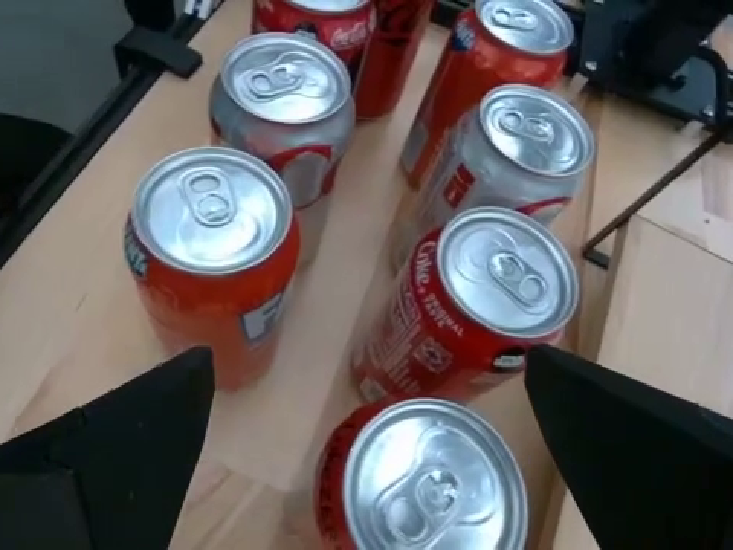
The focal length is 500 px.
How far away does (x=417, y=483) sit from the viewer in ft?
0.461

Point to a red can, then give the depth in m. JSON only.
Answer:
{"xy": [432, 474], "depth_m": 0.143}

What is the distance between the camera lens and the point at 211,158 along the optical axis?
179mm

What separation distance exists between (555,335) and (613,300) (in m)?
0.131

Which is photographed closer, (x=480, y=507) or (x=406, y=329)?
(x=480, y=507)

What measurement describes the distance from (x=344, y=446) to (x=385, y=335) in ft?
0.257

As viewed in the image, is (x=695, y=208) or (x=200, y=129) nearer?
(x=200, y=129)

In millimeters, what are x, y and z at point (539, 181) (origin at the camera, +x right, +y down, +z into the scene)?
(74, -40, 218)

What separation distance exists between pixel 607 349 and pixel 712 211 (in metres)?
0.227

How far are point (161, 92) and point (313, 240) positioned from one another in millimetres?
173

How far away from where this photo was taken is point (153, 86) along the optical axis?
0.347 m

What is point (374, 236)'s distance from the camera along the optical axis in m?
0.328

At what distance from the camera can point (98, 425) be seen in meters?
0.065

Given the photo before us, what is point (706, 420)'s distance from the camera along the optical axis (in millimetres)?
72

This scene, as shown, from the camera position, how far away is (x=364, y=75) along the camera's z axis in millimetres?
332

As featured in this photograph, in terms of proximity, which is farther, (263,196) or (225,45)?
(225,45)

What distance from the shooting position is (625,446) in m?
0.078

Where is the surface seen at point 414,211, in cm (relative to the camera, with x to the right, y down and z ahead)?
(2.7, -3.6, 28.7)
